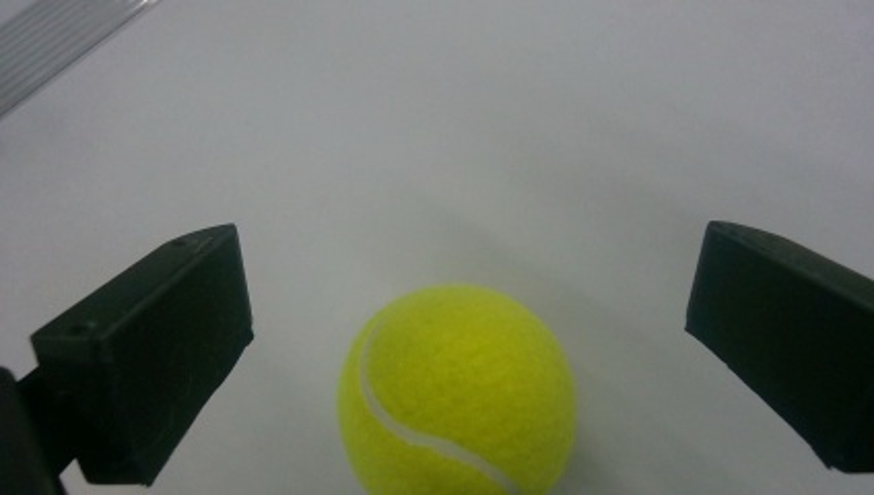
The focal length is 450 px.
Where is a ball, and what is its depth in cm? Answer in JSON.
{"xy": [458, 390], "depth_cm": 10.0}
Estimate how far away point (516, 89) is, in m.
0.219
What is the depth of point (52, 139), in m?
0.265
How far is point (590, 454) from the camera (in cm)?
14.4
